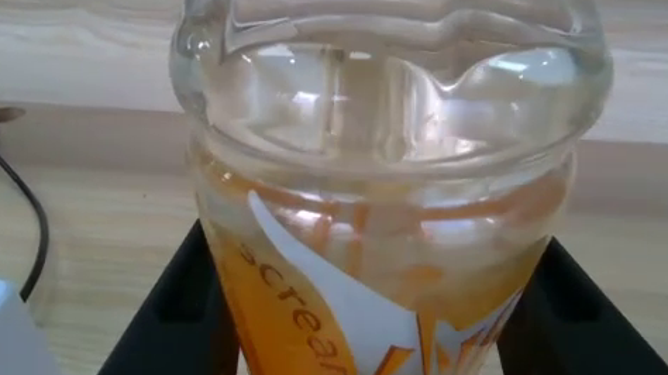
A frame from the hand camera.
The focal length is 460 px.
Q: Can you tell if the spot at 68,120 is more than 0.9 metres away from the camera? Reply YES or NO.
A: NO
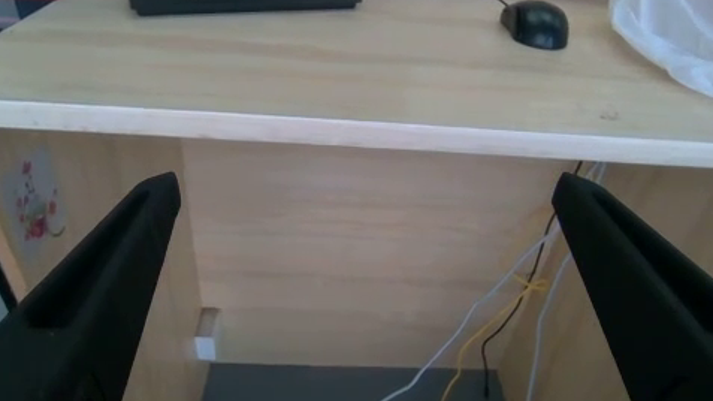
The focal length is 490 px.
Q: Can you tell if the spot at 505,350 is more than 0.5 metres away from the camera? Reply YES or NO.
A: YES
